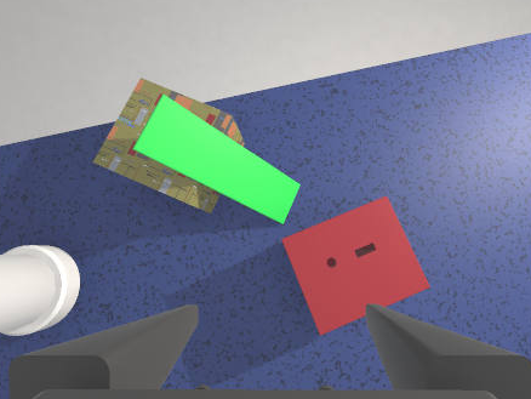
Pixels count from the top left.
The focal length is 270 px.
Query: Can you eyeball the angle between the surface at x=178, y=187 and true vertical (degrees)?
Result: 90
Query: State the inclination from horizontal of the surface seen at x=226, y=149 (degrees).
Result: 41
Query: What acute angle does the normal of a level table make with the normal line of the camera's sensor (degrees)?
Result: 12
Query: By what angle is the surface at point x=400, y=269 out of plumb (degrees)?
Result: 90
